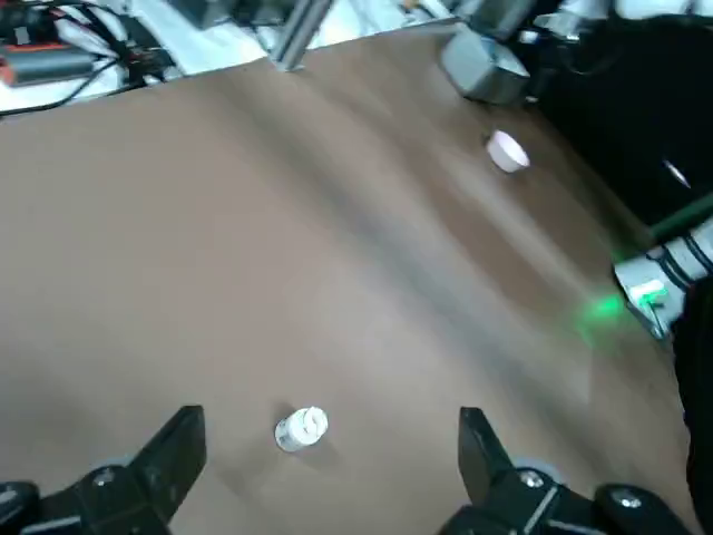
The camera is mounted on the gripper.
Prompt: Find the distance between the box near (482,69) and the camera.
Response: 1178 mm

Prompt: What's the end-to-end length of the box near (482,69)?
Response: 276 mm

